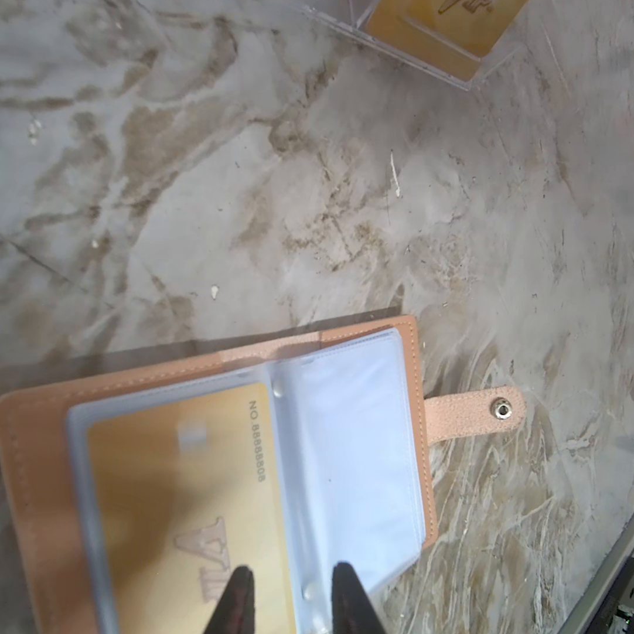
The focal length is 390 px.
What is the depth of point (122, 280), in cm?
11.2
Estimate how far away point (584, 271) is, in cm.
34.3
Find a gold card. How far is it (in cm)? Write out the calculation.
Pixel: (184, 459)
Edges: (107, 558), (283, 528)
Apparent size = sqrt((283 - 107)**2 + (558 - 528)**2) = 179 px
Physical size ~ 5.4 cm
Distance = focal length * physical size / apparent size = 390 * 5.4 / 179 = 11.8 cm
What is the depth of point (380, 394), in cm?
16.6
